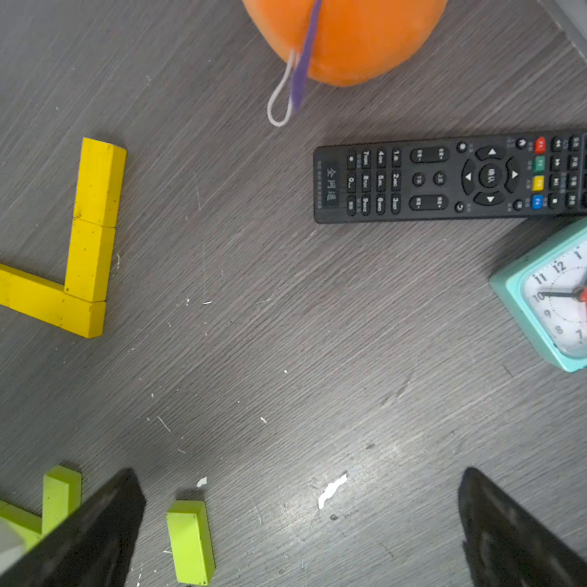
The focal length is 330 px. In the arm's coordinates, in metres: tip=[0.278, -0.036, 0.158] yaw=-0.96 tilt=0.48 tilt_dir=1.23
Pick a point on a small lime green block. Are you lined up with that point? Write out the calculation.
Small lime green block: at (189, 530)
Spot straight below the gripper: (368, 354)
Error right in the picture ≈ -0.144 m
Error up in the picture ≈ -0.151 m
Picture right, in the arm's axes = (cos(yaw), sin(yaw)) = (cos(-0.96), sin(-0.96)) = (0.574, -0.819)
Picture up, in the arm's axes = (-sin(yaw), cos(yaw)) = (0.819, 0.574)
Move = error right × picture right + error up × picture up = -0.144 × (0.574, -0.819) + (-0.151) × (0.819, 0.574) = (-0.206, 0.031) m
New position = tip + move = (0.278, -0.036) + (-0.206, 0.031) = (0.072, -0.005) m
Length of the move = √((-0.206)² + 0.031²) = 0.208 m
Lined up (within 0.02 m)? 0.208 ≥ 0.02, so no
